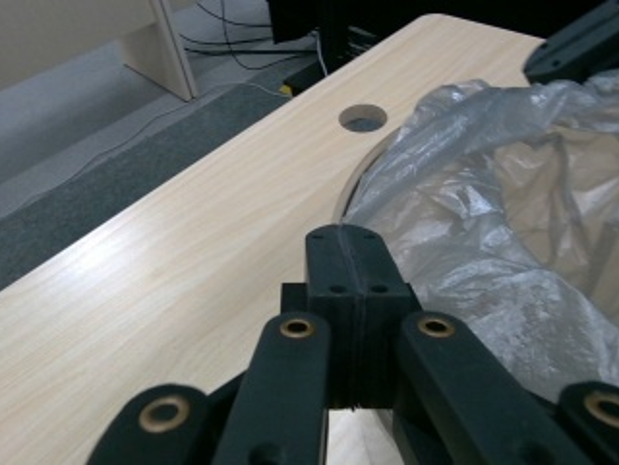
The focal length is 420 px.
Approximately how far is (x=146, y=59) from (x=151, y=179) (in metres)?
0.667

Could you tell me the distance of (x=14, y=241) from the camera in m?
1.268

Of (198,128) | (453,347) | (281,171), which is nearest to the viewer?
(453,347)

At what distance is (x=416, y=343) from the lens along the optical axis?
0.068 meters

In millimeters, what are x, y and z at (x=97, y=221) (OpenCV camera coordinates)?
(-656, -33, 1293)

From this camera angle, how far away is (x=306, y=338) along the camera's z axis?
70mm

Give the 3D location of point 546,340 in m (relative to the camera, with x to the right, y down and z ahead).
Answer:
(0.059, 0.027, 0.105)

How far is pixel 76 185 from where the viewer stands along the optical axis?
1.418 m

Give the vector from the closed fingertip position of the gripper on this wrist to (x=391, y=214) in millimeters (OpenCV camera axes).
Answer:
(24, -15, 54)

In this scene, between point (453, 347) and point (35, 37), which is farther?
point (35, 37)

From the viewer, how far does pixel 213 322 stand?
296mm

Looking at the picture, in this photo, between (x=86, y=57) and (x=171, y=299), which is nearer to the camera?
(x=171, y=299)

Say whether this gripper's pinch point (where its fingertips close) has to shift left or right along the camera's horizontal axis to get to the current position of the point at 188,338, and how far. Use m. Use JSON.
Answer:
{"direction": "left", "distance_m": 0.093}

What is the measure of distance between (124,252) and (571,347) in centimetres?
32.7

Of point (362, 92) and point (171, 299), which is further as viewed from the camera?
point (362, 92)

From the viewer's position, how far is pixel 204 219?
14.28 inches

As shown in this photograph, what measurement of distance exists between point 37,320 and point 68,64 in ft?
7.002

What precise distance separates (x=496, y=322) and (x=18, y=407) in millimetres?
299

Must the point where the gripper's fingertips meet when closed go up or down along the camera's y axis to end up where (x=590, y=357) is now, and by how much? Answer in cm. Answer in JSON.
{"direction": "down", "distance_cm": 2.1}

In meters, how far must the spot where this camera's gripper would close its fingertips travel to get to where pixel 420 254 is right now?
0.046

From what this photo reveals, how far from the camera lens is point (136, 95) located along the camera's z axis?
1765 mm

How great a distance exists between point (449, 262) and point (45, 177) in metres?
1.659

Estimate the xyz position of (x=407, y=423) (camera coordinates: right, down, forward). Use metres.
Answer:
(0.018, 0.034, 0.075)

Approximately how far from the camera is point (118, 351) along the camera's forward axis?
28.8 centimetres

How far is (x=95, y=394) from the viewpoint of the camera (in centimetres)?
26.9

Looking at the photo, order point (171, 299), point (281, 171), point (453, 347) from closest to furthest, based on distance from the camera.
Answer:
point (453, 347), point (171, 299), point (281, 171)

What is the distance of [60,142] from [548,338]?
1.843 meters
